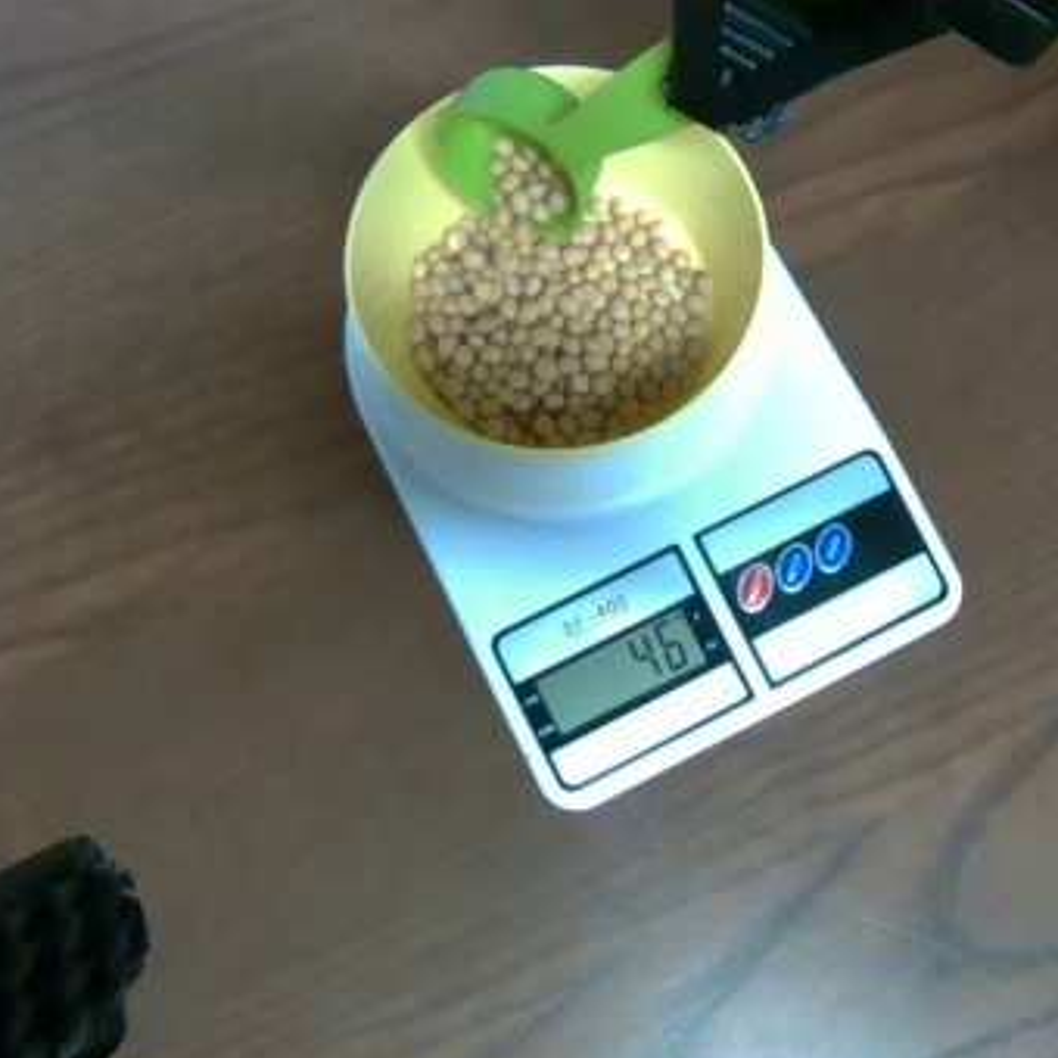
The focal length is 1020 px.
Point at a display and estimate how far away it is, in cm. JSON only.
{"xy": [623, 670], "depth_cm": 32.1}
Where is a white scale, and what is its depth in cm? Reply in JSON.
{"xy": [679, 614], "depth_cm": 32.4}
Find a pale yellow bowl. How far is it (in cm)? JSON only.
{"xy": [679, 172], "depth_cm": 30.9}
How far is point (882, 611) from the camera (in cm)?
32.7
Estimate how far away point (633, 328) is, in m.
0.318
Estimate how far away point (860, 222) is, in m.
0.377
